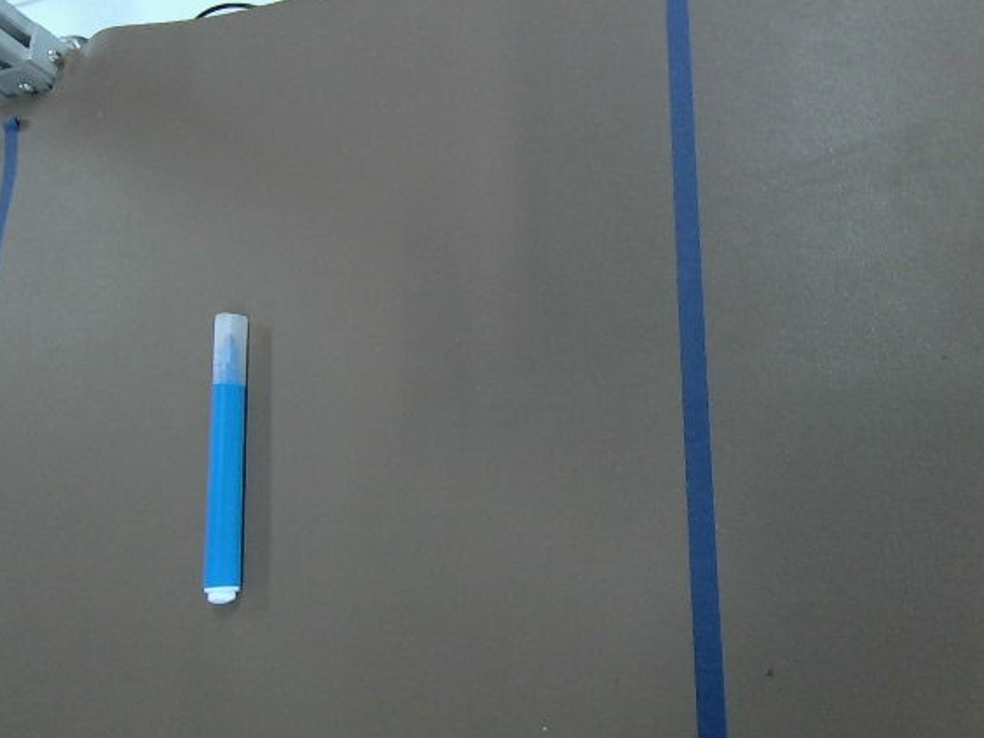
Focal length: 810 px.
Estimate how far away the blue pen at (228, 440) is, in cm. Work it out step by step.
True size ≈ 13.4 cm
Edge pixels: (221, 603), (234, 315)
Apparent size = √((234 - 221)² + (603 - 315)²) = 288 px
Depth = focal length × true size / apparent size = 810 × 13.4 / 288 = 37.7 cm
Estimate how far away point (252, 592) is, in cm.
35.7
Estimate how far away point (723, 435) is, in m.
0.313
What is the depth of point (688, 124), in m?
0.356
